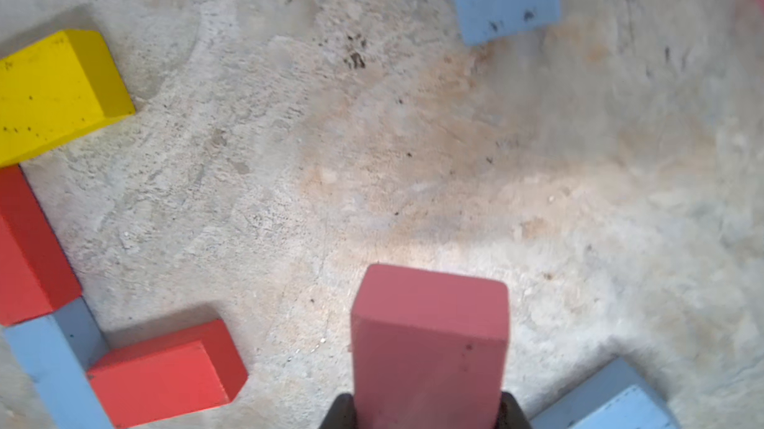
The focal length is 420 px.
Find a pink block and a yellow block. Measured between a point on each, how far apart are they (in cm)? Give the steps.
Pink block: pixel (427, 318), depth ≈ 7.6 cm
Yellow block: pixel (38, 99), depth ≈ 15.0 cm
Difference across the image ≈ 14.7 cm
Depth difference = 15.0 − 7.6 = 7.4 cm
Total distance = √(difference across the image² + depth difference²) = √(14.7² + 7.4²) = 16.5 cm
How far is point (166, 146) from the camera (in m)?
0.16
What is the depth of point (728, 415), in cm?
16.2
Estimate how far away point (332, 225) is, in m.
0.16
